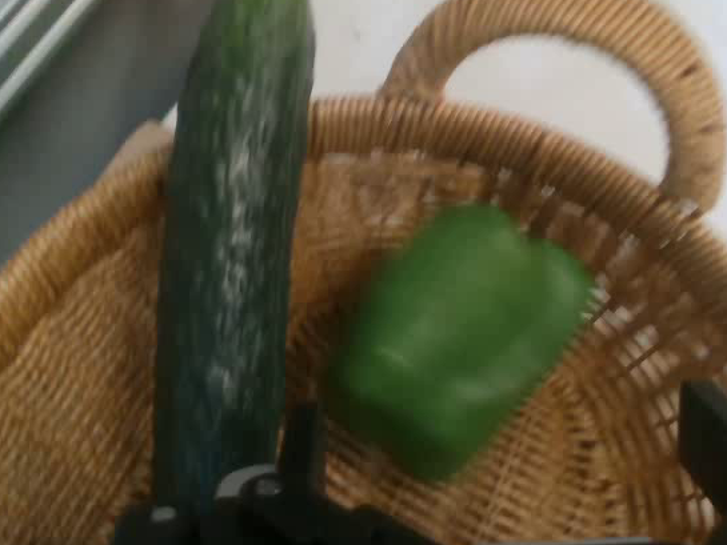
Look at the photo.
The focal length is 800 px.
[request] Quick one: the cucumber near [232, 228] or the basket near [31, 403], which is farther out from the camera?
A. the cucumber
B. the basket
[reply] B. the basket
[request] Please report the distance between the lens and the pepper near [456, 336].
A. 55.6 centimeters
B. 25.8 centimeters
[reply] B. 25.8 centimeters
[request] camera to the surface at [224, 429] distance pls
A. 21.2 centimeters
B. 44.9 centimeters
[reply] A. 21.2 centimeters
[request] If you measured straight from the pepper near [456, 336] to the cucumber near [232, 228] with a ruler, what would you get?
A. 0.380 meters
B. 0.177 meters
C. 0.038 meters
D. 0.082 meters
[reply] D. 0.082 meters
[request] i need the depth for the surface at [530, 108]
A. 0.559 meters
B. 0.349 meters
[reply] B. 0.349 meters
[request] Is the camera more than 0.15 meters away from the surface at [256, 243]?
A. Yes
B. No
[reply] A. Yes
